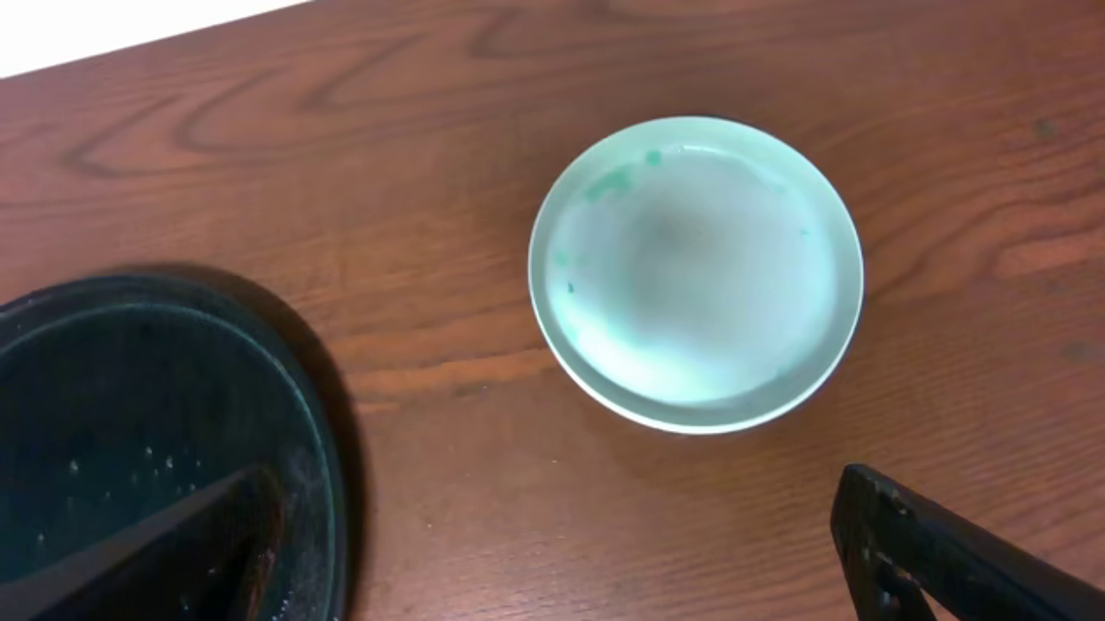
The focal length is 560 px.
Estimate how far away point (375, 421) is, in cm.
33.9
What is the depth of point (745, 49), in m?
0.393
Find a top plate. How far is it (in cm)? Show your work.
Location: (694, 268)
Edges: (527, 276), (864, 276)
Apparent span = 864 - 527 = 337 px
Physical span ≈ 18.9 cm
Depth = focal length * physical span / apparent span = 560 * 18.9 / 337 = 31.4 cm
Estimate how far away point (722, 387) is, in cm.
31.2
